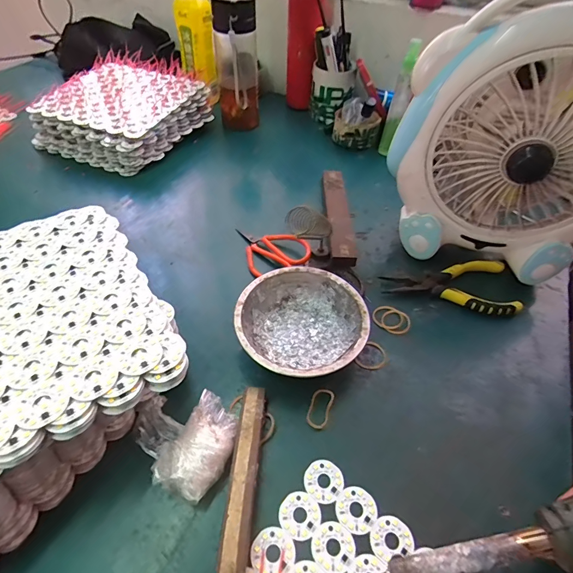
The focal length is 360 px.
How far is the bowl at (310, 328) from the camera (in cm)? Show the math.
Opposite edges: (233, 321), (371, 321)
True size ≈ 13.8 cm
Apparent size = 371 - 233 = 138 px
Depth = focal length × true size / apparent size = 360 × 13.8 / 138 = 36.0 cm
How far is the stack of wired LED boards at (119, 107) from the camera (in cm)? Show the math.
Opposite edges: (38, 150), (176, 63)
True size ≈ 29.1 cm
Apparent size = √((176 - 38)² + (150 - 63)²) = 163 px
Depth = focal length × true size / apparent size = 360 × 29.1 / 163 = 64.3 cm
